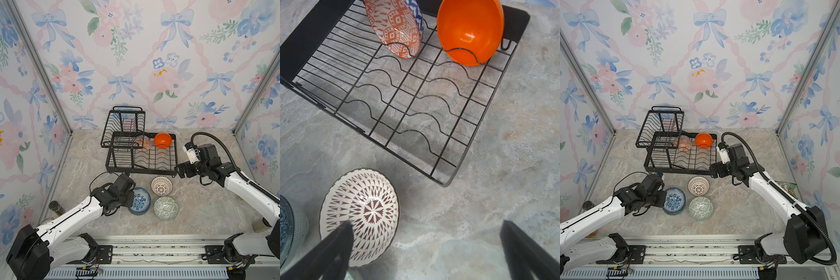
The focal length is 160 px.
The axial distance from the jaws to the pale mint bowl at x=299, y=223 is 88mm.
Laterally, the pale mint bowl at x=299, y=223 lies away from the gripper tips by 180mm to the left.
